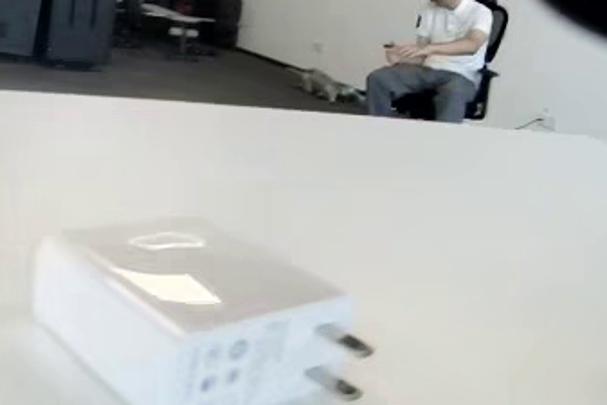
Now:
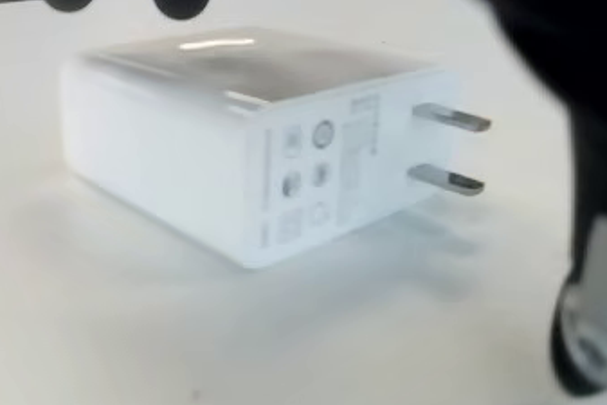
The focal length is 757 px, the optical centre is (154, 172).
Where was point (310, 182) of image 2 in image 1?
[224, 381]
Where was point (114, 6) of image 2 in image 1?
[78, 114]
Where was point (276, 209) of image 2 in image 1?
[195, 400]
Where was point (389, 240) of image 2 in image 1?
out of view
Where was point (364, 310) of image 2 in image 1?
out of view
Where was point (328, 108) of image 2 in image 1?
[245, 331]
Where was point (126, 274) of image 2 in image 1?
out of view
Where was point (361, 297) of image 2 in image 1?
out of view
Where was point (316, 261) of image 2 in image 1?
out of view
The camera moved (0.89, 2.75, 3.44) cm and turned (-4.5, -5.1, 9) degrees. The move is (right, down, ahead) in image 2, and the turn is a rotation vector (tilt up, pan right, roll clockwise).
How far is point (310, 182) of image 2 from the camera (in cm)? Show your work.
Same point in image 1: (224, 381)
Lens distortion: too large to triangulate
Estimated depth ≈ 13.1 cm
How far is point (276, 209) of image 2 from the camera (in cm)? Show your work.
Same point in image 1: (195, 400)
Lens distortion: too large to triangulate
Estimated depth ≈ 12.8 cm
